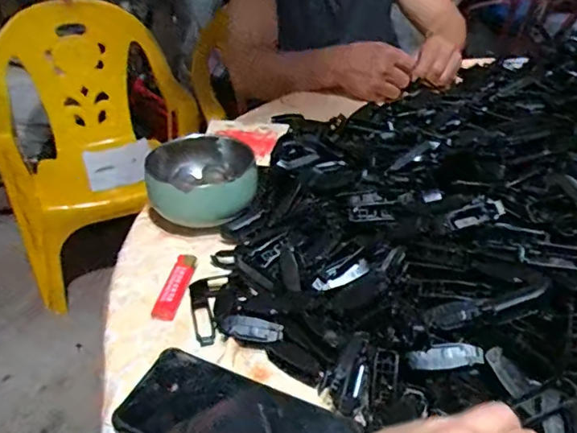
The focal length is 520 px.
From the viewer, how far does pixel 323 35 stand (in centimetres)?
113.9

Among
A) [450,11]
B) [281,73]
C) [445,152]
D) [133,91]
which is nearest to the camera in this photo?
[445,152]

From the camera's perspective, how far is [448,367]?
363mm

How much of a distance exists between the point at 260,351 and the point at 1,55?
1.255 meters

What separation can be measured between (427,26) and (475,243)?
85.8 centimetres

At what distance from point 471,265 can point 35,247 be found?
1.335 m

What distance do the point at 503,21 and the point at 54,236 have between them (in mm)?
1413

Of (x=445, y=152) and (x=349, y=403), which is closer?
(x=349, y=403)

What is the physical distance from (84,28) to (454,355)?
1489 millimetres

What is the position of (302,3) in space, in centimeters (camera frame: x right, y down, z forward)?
(2.8, -45.2, 110.7)

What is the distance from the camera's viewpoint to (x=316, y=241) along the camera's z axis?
47.8 centimetres

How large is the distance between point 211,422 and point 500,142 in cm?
34.3

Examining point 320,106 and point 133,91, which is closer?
point 320,106

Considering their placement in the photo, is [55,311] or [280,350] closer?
[280,350]

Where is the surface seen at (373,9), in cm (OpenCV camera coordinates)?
(18.5, -45.2, 114.7)

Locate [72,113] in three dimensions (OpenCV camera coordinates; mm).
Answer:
(-694, -333, 1626)

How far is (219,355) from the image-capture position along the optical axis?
42.0 centimetres

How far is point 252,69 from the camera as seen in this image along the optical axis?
1028 mm

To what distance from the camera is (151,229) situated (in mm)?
563

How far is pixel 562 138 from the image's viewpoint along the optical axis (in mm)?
452

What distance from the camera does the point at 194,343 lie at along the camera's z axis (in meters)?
0.426

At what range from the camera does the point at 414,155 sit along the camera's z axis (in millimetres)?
488

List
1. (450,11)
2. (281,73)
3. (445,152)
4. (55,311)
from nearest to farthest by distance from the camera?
(445,152), (281,73), (450,11), (55,311)
